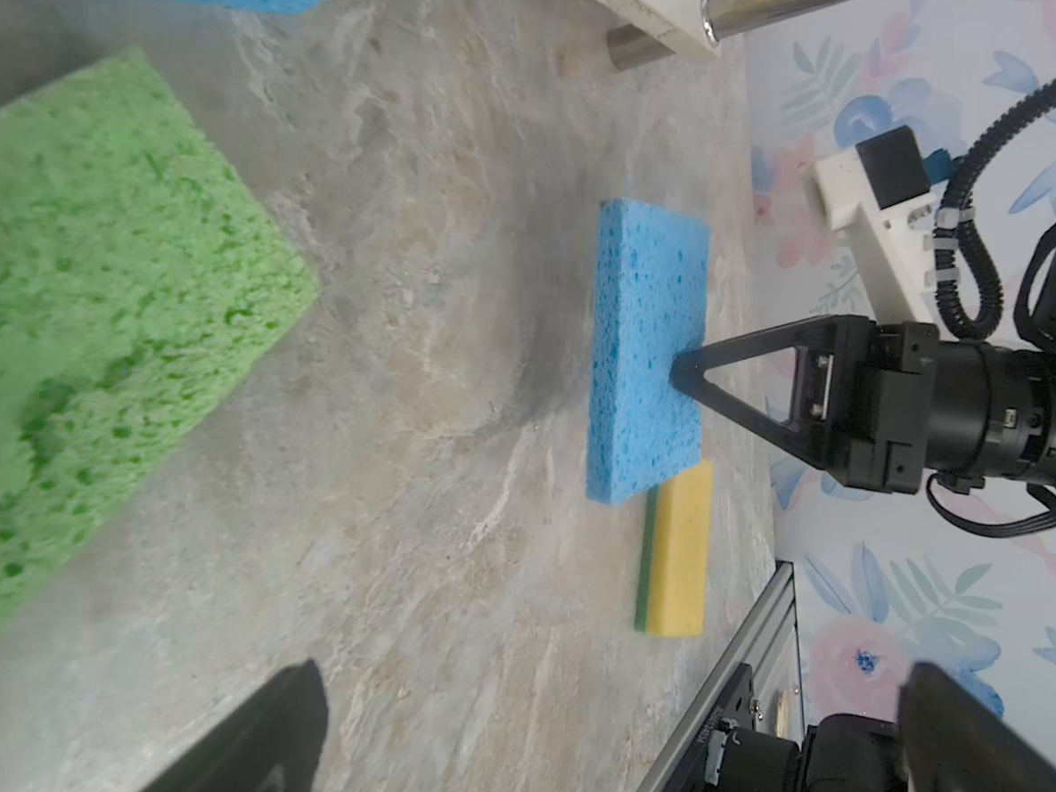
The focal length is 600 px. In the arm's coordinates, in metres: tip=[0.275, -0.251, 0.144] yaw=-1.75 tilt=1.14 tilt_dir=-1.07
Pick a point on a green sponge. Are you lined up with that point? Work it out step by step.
Green sponge: at (1, 360)
Spot straight below the gripper: (172, 599)
Offset right in the picture ≈ -0.044 m
Offset up in the picture ≈ 0.054 m
Picture right, in the arm's axes = (cos(yaw), sin(yaw)) = (cos(-1.75), sin(-1.75)) = (-0.178, -0.984)
Picture up, in the arm's axes = (-sin(yaw), cos(yaw)) = (0.984, -0.178)
Move = offset right × picture right + offset up × picture up = -0.044 × (-0.178, -0.984) + 0.054 × (0.984, -0.178) = (0.061, 0.034) m
Target = tip + move = (0.275, -0.251) + (0.061, 0.034) = (0.336, -0.217) m
Distance to move = √(0.061² + 0.034²) = 0.070 m
Lined up (within 0.02 m)? 0.070 ≥ 0.02, so no
